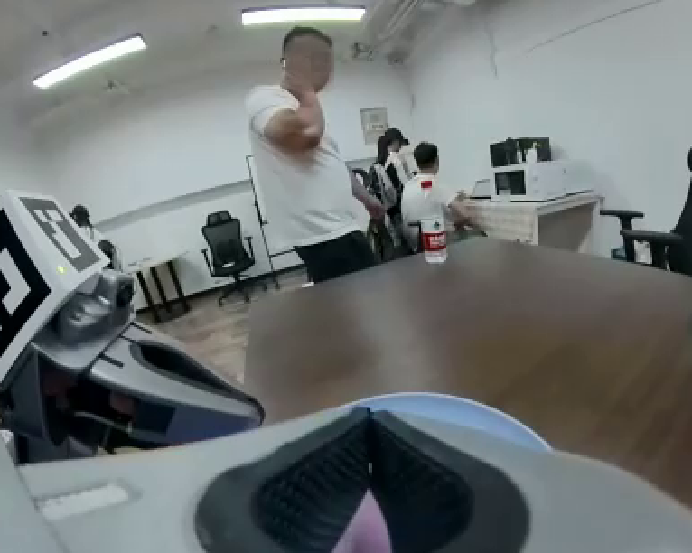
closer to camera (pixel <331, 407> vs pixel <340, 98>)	pixel <331, 407>
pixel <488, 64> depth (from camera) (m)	2.50
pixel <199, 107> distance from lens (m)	3.36
